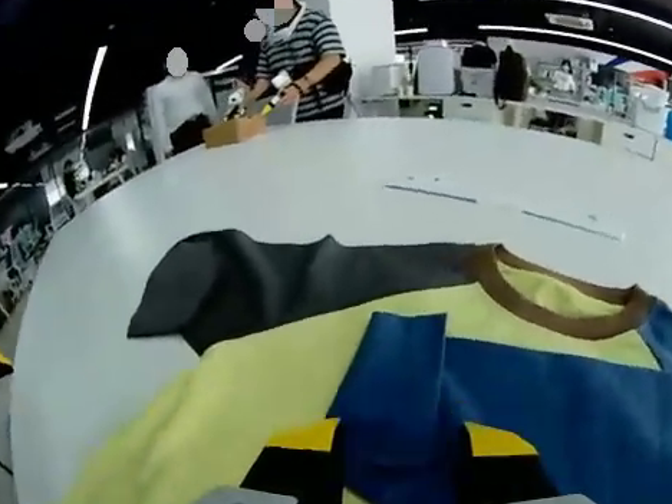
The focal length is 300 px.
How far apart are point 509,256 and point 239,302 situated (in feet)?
0.675

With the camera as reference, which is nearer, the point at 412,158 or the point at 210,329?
the point at 210,329

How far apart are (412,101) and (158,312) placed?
265.7cm

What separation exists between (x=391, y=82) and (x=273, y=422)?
253.3 centimetres

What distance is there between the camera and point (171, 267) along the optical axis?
28.5 centimetres

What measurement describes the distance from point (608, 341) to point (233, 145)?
1129 mm

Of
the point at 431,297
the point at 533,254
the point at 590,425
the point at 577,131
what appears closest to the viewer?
the point at 590,425

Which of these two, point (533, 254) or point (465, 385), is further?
point (533, 254)

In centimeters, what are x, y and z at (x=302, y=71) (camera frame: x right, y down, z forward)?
(-19.9, -85.9, 126.3)

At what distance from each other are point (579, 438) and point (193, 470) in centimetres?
18.3

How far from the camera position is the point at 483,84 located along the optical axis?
172.5 centimetres

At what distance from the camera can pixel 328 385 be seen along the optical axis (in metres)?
0.142

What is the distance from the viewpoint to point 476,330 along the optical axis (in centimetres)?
15.1

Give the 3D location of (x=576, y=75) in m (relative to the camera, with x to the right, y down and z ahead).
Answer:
(3.833, -3.249, 3.327)

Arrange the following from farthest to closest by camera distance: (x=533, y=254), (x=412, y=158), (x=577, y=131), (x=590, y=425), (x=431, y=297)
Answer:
(x=577, y=131) > (x=412, y=158) > (x=533, y=254) > (x=431, y=297) > (x=590, y=425)

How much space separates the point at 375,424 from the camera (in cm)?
11.8

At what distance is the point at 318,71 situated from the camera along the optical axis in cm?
118.9

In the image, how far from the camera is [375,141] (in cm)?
61.7

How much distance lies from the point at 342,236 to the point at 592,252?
0.226m

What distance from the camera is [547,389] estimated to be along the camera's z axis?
4.19 inches

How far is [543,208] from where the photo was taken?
26.6 cm

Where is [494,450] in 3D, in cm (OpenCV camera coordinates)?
(4.9, 6.4, 7.3)

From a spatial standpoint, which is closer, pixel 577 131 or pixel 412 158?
pixel 412 158
